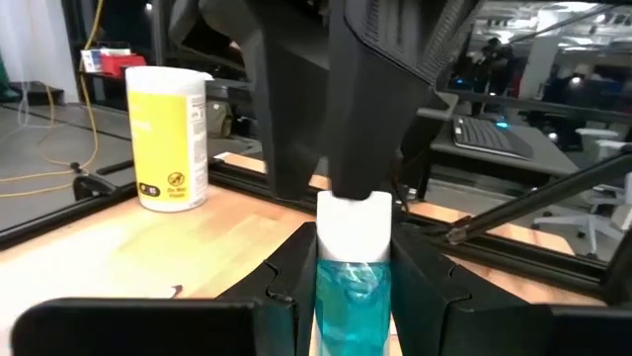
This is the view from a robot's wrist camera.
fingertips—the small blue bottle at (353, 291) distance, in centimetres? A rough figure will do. About 2 centimeters.
